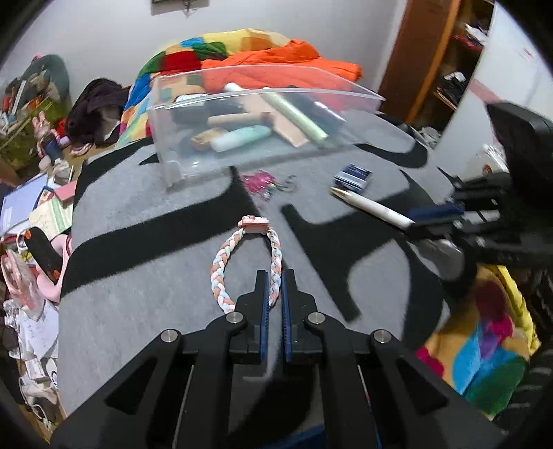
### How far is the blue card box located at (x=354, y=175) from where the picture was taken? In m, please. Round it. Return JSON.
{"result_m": 0.19}

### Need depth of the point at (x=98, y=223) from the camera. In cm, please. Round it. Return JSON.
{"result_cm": 14}

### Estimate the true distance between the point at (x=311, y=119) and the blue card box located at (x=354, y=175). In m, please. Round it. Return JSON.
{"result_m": 0.07}

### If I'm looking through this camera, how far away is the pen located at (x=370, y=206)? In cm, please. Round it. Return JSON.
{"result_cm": 17}

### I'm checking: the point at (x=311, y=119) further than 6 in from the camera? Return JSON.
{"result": true}

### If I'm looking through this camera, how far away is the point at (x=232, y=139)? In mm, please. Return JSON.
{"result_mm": 178}

